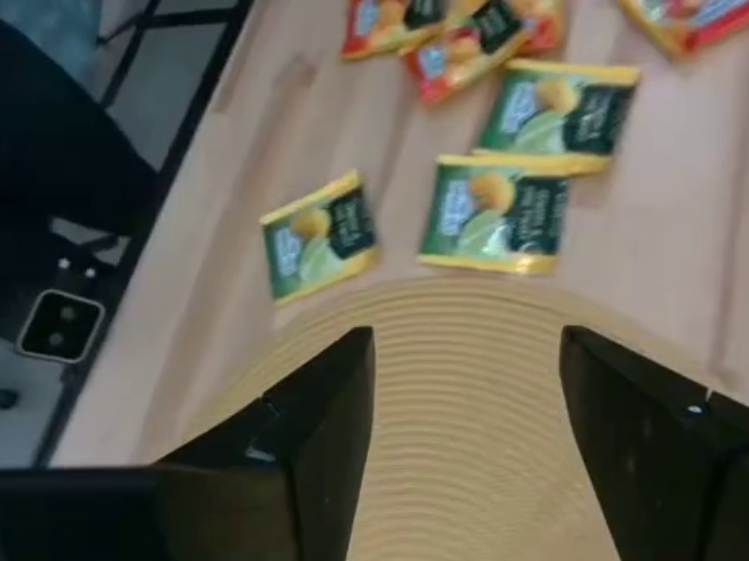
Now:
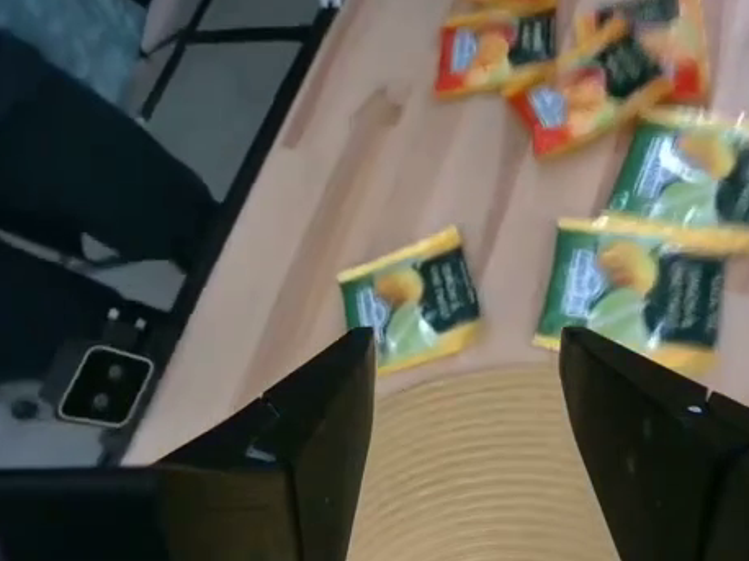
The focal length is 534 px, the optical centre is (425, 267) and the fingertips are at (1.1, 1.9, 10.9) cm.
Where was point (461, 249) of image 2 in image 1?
[361, 188]
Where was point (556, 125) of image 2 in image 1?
[440, 76]
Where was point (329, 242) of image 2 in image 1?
[253, 193]
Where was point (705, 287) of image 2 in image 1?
[550, 204]
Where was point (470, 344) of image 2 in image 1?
[367, 266]
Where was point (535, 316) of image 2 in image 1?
[420, 238]
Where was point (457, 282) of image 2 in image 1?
[357, 215]
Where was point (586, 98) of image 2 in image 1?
[464, 52]
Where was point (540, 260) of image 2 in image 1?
[424, 192]
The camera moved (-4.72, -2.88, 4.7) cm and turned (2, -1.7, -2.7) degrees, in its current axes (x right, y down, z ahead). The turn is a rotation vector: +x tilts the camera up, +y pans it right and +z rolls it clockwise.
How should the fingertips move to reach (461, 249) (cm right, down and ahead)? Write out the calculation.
Same point in image 1: (361, 188)
Lens distortion: small
Without the rotation = (361, 188) rotated by (-2, 1.7, 2.7) degrees = (381, 205)
Disparity in x = 381 - 461 = -80 px
Pixels from centre = 381 - 425 = -44 px
Depth = (focal length * move right - pixels from centre * move ahead) / disparity = (534 * (-4.72) - (-44) * 4.7) / (-80) = (-2520.48 - (-206.8)) / (-80) = -2313.68 / (-80) = 28.9 cm
Right of the camera = (x - centre x) * depth / focal length = (461 - 425) * 28.9 / 534 = 1.9 cm
Down from the camera = (y - centre y) * depth / focal length = (249 - 267) * 28.9 / 534 = -1.0 cm
Offset = (right, down, depth) - fingertips = (1.9, -1.0, 28.9) - (1.1, 1.9, 10.9) = (0.8, -2.9, 18.0) cm
Between the fingers? no
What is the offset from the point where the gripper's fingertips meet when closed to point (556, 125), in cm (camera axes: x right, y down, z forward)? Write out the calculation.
Same point in image 1: (440, 76)
Lens distortion: small
Without the rotation = (440, 76) rotated by (-2, 1.7, 2.7) degrees = (464, 98)
Disparity in x = 464 - 556 = -92 px
Pixels from centre = 464 - 425 = 39 px
Depth = (focal length * move right - pixels from centre * move ahead) / disparity = (534 * (-4.72) - 39 * 4.7) / (-92) = (-2520.48 - 183.3) / (-92) = -2703.78 / (-92) = 29.4 cm
Right of the camera = (x - centre x) * depth / focal length = (556 - 425) * 29.4 / 534 = 7.2 cm
Down from the camera = (y - centre y) * depth / focal length = (125 - 267) * 29.4 / 534 = -7.8 cm
Offset = (right, down, depth) - fingertips = (7.2, -7.8, 29.4) - (1.1, 1.9, 10.9) = (6.1, -9.7, 18.5) cm
Between the fingers? no
